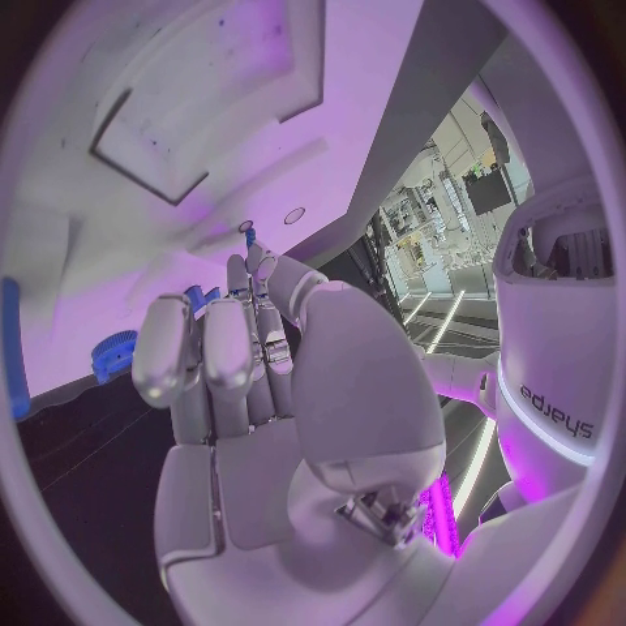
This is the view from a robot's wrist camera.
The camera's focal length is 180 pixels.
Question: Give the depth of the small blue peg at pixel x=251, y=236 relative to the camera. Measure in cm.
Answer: Roughly 12.7 cm

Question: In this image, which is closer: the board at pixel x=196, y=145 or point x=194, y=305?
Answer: The board at pixel x=196, y=145

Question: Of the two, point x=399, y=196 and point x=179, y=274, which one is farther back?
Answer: Point x=399, y=196

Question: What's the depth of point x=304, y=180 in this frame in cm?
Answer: Roughly 12.2 cm

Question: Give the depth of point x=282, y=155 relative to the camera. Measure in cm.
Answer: Roughly 8.6 cm

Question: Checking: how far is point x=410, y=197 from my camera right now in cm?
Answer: Roughly 255.0 cm

